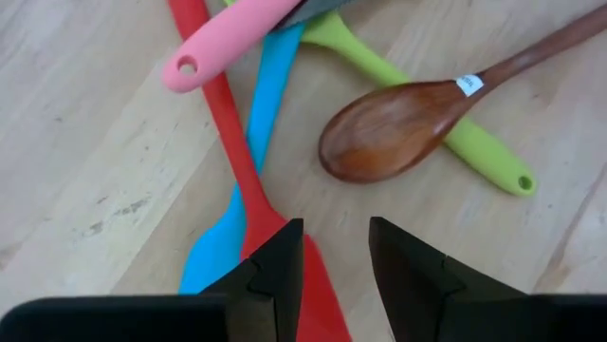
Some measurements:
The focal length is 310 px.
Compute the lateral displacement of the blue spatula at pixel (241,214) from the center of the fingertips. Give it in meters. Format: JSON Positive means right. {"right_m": -0.041}
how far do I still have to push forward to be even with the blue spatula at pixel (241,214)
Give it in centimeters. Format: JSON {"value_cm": 3.3}
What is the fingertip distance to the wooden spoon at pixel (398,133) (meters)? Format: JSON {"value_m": 0.056}
